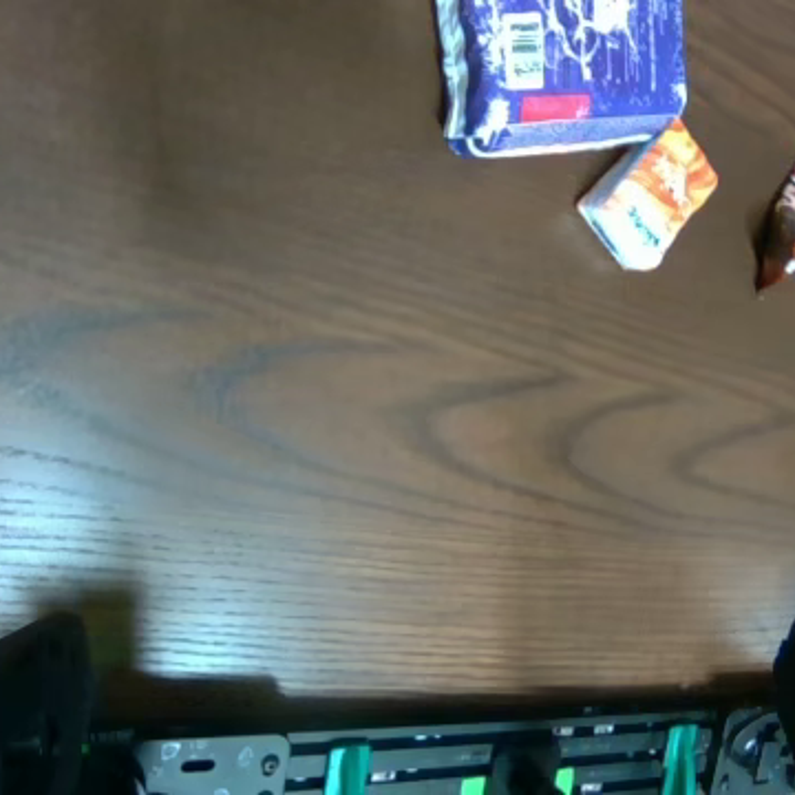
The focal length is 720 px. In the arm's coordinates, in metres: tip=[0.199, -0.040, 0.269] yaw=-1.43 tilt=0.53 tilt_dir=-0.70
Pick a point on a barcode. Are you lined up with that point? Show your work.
Barcode: at (517, 34)
Where the gripper would land: (198, 407)
Gap right in the image ≈ 0.142 m
Gap up in the image ≈ 0.179 m
Image right, in the arm's axes = (cos(yaw), sin(yaw)) = (cos(-1.43), sin(-1.43)) = (0.140, -0.990)
Image up, in the arm's axes = (-sin(yaw), cos(yaw)) = (0.990, 0.140)
Move = gap right × image right + gap up × image up = 0.142 × (0.140, -0.990) + 0.179 × (0.990, 0.140) = (0.197, -0.116) m
New position = tip + move = (0.199, -0.040) + (0.197, -0.116) = (0.396, -0.156) m
Distance to move = √(0.197² + (-0.116)²) = 0.229 m
Lined up (within 0.02 m)? 0.229 ≥ 0.02, so no
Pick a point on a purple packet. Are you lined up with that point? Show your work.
Purple packet: at (566, 67)
Where the gripper would land: (198, 407)
Gap right in the image ≈ 0.168 m
Gap up in the image ≈ 0.168 m
Image right, in the arm's axes = (cos(yaw), sin(yaw)) = (cos(-1.43), sin(-1.43)) = (0.140, -0.990)
Image up, in the arm's axes = (-sin(yaw), cos(yaw)) = (0.990, 0.140)
Move = gap right × image right + gap up × image up = 0.168 × (0.140, -0.990) + 0.168 × (0.990, 0.140) = (0.190, -0.143) m
New position = tip + move = (0.199, -0.040) + (0.190, -0.143) = (0.389, -0.183) m
Distance to move = √(0.190² + (-0.143)²) = 0.238 m
Lined up (within 0.02 m)? 0.238 ≥ 0.02, so no
